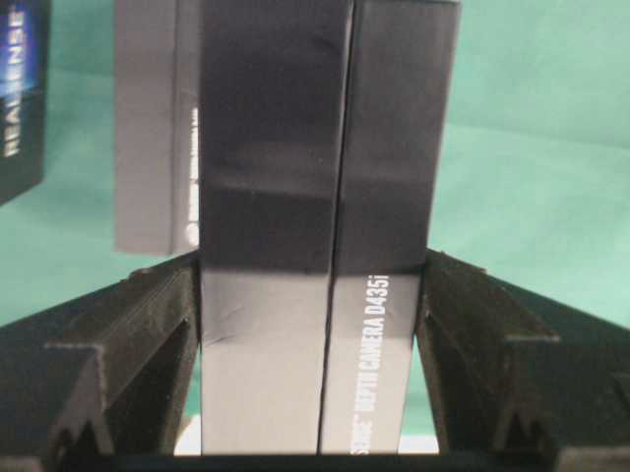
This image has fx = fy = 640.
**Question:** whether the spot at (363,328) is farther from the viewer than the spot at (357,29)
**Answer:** yep

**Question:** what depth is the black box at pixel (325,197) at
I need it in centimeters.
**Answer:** 13.4

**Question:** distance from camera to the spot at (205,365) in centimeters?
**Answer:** 15.0

